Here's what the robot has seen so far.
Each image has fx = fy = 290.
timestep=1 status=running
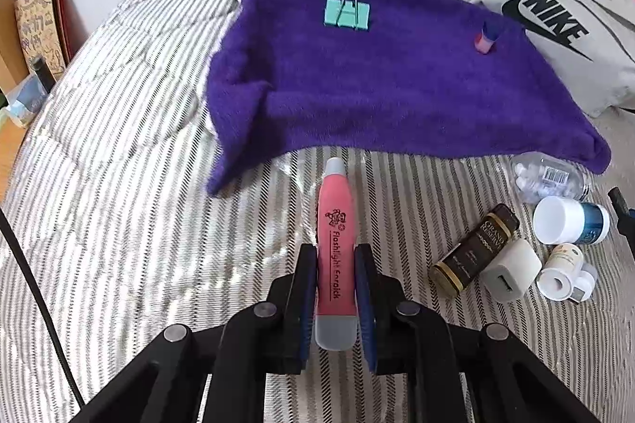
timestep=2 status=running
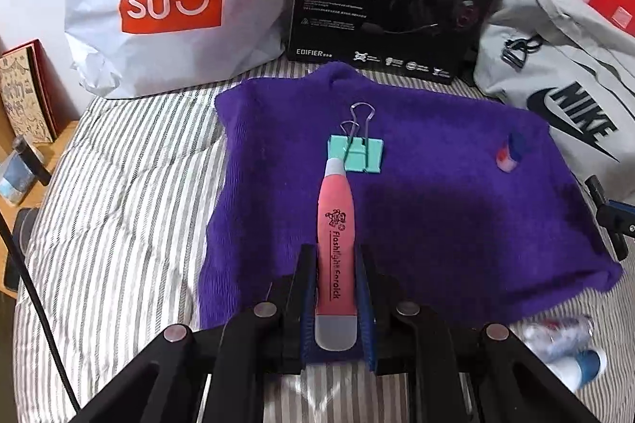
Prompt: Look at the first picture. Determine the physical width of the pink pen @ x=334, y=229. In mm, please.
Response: 15 mm, roughly.

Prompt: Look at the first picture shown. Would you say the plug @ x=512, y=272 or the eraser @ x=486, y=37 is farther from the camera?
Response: The eraser is the farther one.

